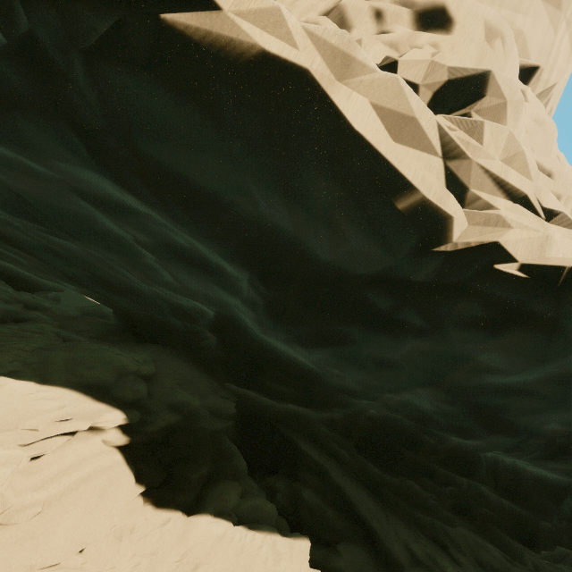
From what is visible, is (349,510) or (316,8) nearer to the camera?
(316,8)

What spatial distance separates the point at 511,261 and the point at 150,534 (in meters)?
7.59

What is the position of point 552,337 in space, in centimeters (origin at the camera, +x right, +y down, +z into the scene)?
(391, 75, 419)

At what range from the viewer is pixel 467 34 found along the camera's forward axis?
6.37 metres

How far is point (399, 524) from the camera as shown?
1127cm

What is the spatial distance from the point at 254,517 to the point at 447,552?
10712 millimetres

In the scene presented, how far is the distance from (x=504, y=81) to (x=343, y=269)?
4.25 meters

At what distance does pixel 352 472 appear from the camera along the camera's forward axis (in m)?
13.0

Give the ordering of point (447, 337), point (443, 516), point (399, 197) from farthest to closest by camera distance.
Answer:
point (443, 516)
point (447, 337)
point (399, 197)

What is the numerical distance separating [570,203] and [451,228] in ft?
19.3

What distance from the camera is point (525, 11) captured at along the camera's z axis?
1450 cm

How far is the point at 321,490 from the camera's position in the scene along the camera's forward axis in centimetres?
1105

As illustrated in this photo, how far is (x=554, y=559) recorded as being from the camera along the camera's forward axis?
1177cm

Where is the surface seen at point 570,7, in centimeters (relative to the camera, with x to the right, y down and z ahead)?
(1502, -1469, 1509)

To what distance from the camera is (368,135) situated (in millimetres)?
3459

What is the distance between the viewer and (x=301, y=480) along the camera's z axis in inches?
454

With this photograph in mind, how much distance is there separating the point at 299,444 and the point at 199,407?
679 centimetres

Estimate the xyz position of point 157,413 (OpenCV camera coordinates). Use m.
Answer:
(-2.97, 2.95, 6.63)

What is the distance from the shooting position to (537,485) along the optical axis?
8.55 m

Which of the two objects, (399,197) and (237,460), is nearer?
(399,197)

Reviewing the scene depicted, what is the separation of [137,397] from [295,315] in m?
4.02

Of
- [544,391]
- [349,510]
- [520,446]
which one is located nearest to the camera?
[544,391]

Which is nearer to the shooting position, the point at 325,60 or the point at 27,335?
the point at 325,60
